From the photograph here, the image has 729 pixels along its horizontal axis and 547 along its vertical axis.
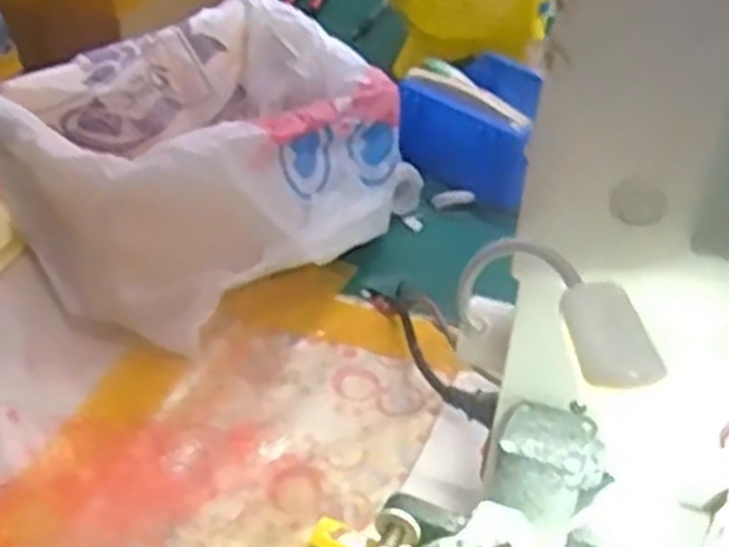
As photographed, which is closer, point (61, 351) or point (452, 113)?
point (61, 351)

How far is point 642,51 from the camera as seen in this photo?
0.338 metres

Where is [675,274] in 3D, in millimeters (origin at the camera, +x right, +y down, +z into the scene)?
(117, 2, 362)

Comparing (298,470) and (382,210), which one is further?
(382,210)

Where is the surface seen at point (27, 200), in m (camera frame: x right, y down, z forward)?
(-0.246, -0.050, 0.702)

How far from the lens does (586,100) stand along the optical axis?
13.84 inches

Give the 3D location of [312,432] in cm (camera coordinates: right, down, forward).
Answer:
(-3.3, 10.2, 58.8)

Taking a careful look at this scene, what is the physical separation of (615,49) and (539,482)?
191mm

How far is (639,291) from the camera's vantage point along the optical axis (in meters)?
0.367

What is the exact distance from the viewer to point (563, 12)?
33.9 cm

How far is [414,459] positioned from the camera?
57.4 centimetres

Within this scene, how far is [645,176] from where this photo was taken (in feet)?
1.163

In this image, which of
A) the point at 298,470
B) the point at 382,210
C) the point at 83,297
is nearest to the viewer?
the point at 298,470

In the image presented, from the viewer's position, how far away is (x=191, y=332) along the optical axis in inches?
25.01

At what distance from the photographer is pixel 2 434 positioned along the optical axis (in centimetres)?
57.4

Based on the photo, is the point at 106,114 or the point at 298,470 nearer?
the point at 298,470

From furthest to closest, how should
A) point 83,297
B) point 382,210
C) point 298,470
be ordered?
1. point 382,210
2. point 83,297
3. point 298,470

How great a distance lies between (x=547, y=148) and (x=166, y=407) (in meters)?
0.335

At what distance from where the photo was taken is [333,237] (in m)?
0.695

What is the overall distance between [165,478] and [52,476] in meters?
0.067

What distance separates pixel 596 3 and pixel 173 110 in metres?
0.530

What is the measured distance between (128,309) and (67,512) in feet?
0.501
